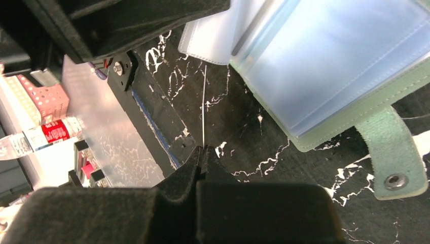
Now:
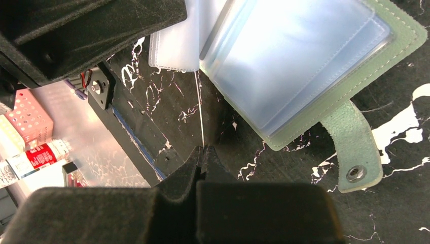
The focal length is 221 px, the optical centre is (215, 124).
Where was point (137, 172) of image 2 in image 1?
[149, 156]
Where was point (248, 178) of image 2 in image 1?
[266, 172]
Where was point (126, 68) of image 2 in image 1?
[151, 51]
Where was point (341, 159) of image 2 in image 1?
[376, 166]
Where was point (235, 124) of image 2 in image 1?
[260, 117]
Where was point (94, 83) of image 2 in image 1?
[116, 63]
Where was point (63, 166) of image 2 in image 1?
[75, 143]
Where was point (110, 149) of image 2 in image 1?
[124, 131]
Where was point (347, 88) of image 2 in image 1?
[390, 93]
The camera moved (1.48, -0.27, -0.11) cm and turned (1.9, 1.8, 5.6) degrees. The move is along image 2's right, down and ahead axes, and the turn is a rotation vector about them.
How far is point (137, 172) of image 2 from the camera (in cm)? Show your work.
Match in image 1: (149, 156)
Lens distortion: small
With the camera's turn undone = (149, 156) rotated by (-1.9, -1.8, -5.6) degrees = (145, 171)
Shift in x = 145 - 137 = 8 px, too small to triangulate
Depth by eye ≈ 35.9 cm
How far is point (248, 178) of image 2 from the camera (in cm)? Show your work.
Match in image 1: (266, 172)
Lens distortion: small
With the camera's turn undone = (266, 172) rotated by (-1.9, -1.8, -5.6) degrees = (264, 174)
Shift in x = 264 - 248 = 16 px
Pixels from centre = 264 - 215 = 49 px
Depth = (focal length * move right - pixels from centre * move ahead) / shift = (221 * 1.48 - 49 * (-0.11)) / 16 = (327.08 - (-5.39)) / 16 = 332.47 / 16 = 20.8 cm
